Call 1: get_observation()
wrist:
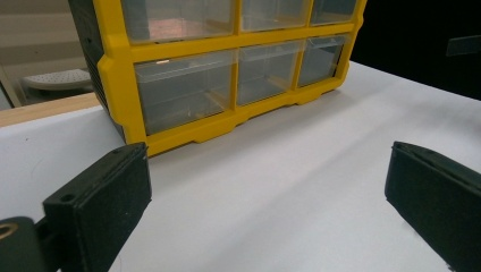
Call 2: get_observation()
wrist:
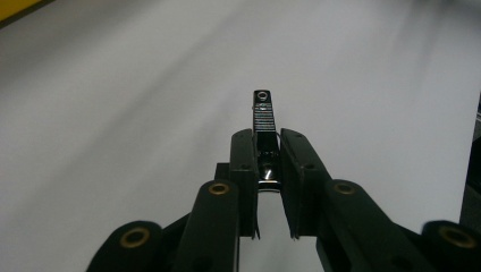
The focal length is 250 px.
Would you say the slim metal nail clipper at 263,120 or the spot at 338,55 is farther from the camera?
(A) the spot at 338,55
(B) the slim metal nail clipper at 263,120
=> A
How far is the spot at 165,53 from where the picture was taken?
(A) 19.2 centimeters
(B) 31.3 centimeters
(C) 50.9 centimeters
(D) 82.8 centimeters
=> A
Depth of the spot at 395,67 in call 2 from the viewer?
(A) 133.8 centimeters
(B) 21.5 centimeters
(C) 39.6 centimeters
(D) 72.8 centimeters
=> B
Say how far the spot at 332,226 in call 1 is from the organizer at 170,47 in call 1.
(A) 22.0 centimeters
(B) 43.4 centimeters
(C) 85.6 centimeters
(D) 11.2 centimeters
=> A
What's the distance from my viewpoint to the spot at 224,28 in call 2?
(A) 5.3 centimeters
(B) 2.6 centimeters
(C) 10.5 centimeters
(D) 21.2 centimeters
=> D
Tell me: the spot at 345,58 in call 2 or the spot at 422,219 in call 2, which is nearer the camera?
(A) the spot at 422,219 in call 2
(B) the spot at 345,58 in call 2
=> A
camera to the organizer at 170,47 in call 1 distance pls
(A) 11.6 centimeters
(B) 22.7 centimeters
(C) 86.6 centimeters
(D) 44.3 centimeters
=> B
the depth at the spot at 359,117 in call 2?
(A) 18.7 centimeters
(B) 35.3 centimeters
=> A
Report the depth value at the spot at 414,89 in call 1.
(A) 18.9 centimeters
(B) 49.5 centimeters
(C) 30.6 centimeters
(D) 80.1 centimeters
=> B
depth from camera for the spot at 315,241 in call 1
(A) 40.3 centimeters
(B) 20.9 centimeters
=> B
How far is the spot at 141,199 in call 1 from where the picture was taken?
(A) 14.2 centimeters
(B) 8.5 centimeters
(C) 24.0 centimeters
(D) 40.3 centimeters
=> B
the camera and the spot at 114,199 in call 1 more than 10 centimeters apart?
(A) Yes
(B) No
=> B
